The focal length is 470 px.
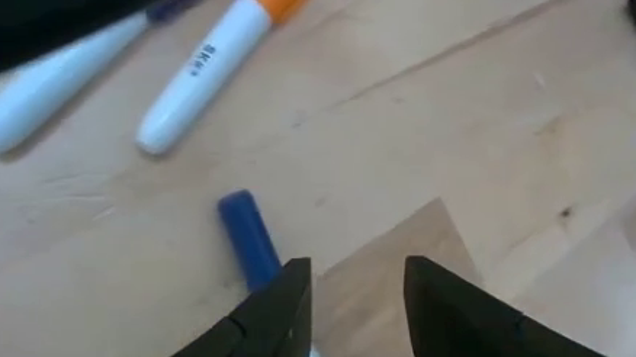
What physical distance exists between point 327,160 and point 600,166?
0.404ft

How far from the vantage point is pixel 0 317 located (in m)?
0.110

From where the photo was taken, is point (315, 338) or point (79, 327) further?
point (315, 338)

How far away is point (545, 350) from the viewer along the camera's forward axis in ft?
0.204

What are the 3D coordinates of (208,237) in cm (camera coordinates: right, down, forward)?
(-3.1, 1.7, 13.1)

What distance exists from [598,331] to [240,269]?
146 millimetres

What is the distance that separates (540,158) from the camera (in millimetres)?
182

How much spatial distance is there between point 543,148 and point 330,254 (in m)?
0.099

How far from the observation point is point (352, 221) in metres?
0.148

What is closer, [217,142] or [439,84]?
[217,142]

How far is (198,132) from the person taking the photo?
5.28 inches

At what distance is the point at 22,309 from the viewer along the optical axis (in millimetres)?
112

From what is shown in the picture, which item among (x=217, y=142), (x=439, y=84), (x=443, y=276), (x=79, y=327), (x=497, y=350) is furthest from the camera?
(x=439, y=84)

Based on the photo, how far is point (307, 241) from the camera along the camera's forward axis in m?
0.141

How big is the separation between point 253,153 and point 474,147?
8.2 centimetres

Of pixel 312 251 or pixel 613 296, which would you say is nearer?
pixel 312 251

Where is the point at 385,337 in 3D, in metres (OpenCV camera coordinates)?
(0.021, 0.050, 0.147)

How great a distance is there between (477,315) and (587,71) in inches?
6.56

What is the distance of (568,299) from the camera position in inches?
6.98

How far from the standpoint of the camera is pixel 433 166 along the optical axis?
16.3 cm

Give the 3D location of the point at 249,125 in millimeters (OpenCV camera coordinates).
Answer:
(-20, -16, 140)

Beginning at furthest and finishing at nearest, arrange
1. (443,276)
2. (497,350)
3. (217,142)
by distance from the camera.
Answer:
1. (217,142)
2. (443,276)
3. (497,350)

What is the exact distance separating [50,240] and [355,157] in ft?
0.292
